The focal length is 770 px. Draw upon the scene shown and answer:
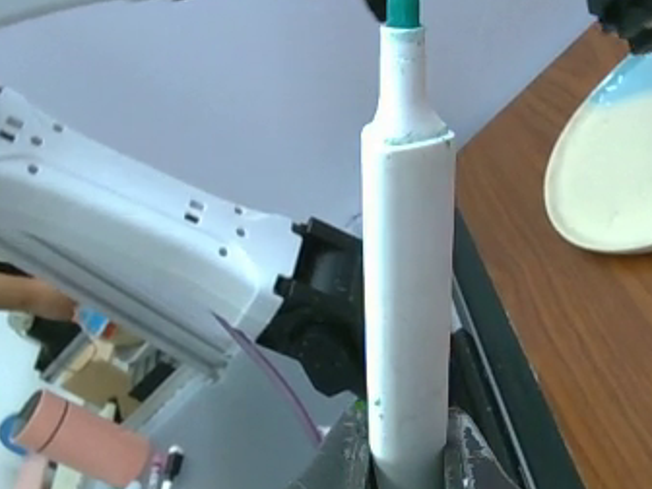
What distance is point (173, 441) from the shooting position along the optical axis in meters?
0.85

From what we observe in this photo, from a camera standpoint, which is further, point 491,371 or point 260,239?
point 491,371

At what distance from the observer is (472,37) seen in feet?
2.33

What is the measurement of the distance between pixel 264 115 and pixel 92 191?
324mm

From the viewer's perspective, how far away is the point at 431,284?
0.354 ft

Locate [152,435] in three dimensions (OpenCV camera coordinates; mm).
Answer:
(-201, 224, 898)

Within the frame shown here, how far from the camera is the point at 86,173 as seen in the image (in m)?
0.45

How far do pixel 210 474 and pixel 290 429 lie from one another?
0.12 metres

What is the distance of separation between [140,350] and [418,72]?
3.674ft

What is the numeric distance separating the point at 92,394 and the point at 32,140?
69.44 inches

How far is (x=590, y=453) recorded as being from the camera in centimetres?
40.8

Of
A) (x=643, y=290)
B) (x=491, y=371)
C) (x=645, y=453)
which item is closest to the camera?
(x=645, y=453)

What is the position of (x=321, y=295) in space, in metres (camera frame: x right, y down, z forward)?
(-0.002, 0.031, 0.457)

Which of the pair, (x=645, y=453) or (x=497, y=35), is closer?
(x=645, y=453)

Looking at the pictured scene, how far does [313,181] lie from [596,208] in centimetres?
33.7

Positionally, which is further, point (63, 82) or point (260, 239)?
point (63, 82)

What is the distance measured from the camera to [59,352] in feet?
5.14

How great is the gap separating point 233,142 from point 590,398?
1.463ft

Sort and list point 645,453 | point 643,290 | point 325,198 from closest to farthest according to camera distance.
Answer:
point 645,453
point 643,290
point 325,198

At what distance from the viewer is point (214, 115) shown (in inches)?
29.12

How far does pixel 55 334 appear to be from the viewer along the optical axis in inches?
61.64

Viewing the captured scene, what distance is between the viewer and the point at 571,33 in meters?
0.70

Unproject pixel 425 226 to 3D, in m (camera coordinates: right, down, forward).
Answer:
(0.014, -0.002, 0.105)
